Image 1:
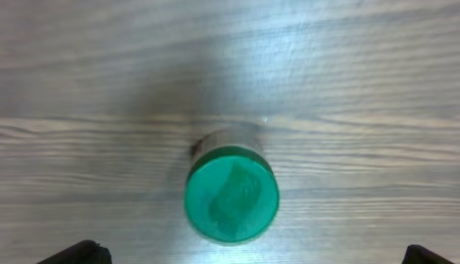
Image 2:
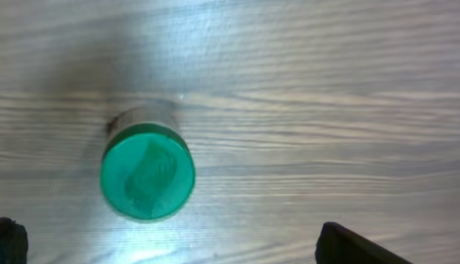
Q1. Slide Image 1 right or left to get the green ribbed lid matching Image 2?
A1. left

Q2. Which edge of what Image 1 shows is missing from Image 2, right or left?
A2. left

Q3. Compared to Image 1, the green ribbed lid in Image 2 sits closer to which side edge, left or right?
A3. left

